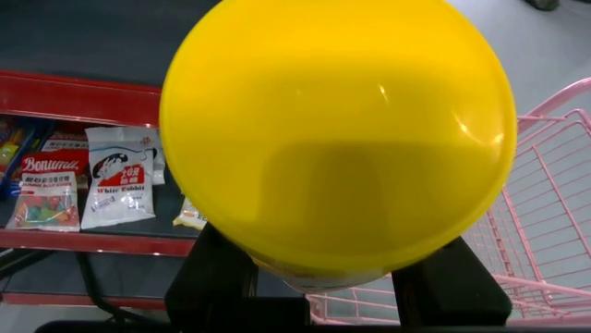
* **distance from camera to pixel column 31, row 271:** 36.1 inches
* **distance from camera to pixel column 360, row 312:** 40.8 inches
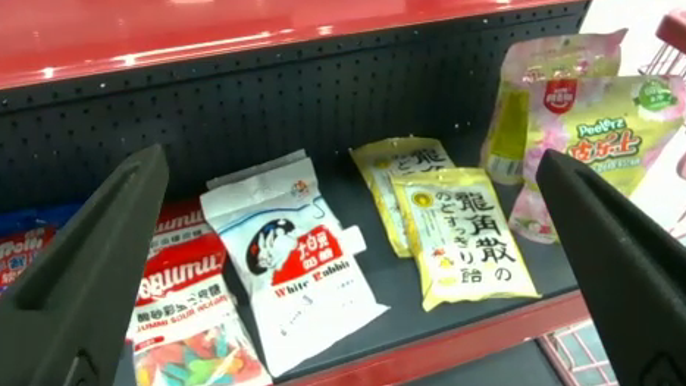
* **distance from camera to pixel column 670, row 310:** 3.3 inches
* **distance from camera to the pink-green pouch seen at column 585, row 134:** 20.6 inches
